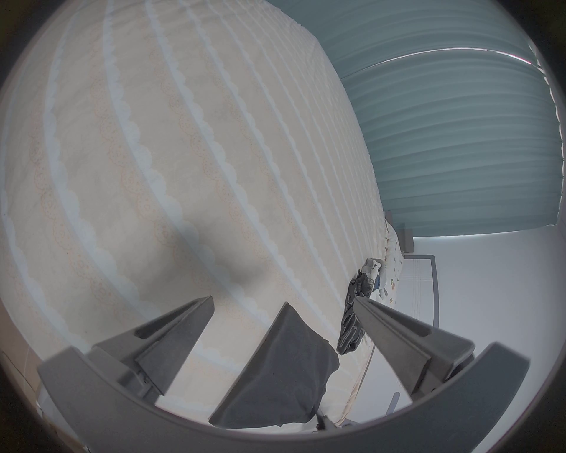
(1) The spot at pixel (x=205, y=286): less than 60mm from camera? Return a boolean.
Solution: false
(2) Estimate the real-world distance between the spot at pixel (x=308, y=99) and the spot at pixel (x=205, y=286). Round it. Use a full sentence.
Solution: In the real scene, the spot at pixel (x=308, y=99) and the spot at pixel (x=205, y=286) are separated by 47cm, point to point.
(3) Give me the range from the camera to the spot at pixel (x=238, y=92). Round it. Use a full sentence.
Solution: The camera sees the spot at pixel (x=238, y=92) at a depth of 18cm.
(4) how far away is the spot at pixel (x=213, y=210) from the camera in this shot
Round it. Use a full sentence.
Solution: The spot at pixel (x=213, y=210) lies at roughly 15cm from the camera.
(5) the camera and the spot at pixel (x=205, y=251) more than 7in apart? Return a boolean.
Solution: false
